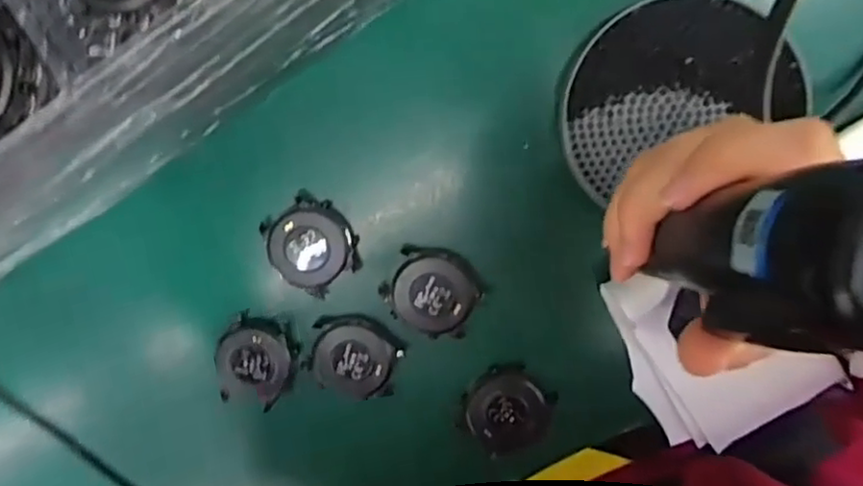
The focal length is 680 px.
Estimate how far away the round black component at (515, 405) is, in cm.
37.7
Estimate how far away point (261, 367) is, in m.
0.376
